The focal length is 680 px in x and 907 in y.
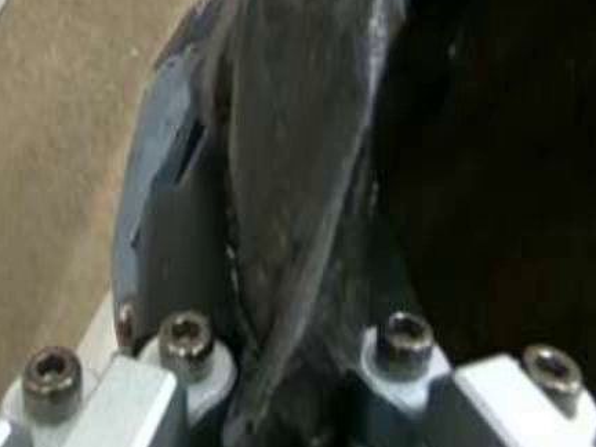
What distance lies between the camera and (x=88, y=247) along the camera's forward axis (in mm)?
543

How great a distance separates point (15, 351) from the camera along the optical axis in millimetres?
492

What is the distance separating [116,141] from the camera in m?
0.59

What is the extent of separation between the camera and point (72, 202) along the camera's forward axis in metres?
0.55

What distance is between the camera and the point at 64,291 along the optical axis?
0.52 m

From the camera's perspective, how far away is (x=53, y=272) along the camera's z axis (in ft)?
1.72

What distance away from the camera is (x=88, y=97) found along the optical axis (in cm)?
59.2
